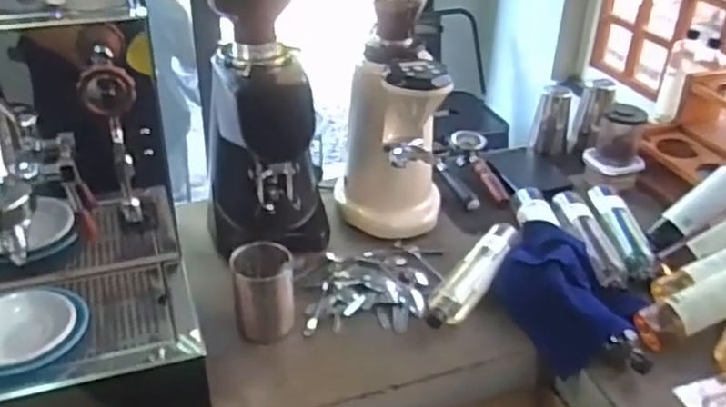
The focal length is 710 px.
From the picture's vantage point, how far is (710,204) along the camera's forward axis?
126.3 cm

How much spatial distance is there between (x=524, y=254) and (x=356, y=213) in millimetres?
364

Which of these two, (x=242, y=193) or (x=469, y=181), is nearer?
(x=242, y=193)

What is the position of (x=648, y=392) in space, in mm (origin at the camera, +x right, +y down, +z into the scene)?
(419, 277, 1036)

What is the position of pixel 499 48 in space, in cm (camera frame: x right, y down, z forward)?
(44.1, -50.3, 228.8)

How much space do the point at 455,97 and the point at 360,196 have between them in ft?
3.38

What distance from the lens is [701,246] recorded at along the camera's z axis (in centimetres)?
121.8

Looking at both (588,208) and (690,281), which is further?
(588,208)

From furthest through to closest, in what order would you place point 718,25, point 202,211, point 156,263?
1. point 718,25
2. point 202,211
3. point 156,263

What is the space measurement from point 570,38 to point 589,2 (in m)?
0.11

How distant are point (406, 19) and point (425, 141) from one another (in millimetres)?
226

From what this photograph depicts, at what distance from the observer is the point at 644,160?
1.49m

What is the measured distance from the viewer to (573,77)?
206.4 centimetres

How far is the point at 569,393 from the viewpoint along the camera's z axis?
1.11m

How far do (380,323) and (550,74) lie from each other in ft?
3.98

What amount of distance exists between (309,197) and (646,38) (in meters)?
1.06

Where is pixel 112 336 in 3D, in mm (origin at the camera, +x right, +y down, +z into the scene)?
(-342, 182, 962)

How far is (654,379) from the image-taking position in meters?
1.05

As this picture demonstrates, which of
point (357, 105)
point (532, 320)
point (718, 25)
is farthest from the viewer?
point (718, 25)

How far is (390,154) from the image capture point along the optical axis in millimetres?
1235

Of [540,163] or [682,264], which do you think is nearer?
[682,264]

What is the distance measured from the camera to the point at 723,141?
1.58 m

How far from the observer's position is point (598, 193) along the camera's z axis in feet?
4.64
